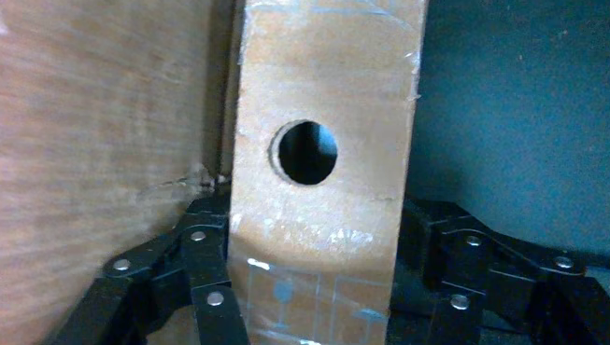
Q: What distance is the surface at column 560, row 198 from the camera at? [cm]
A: roughly 21.5 cm
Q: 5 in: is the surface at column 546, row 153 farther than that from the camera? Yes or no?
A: yes
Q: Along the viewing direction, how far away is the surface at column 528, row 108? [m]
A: roughly 0.215 m
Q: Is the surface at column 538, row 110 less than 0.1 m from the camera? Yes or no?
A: no
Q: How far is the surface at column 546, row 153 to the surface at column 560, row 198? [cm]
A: roughly 2.4 cm
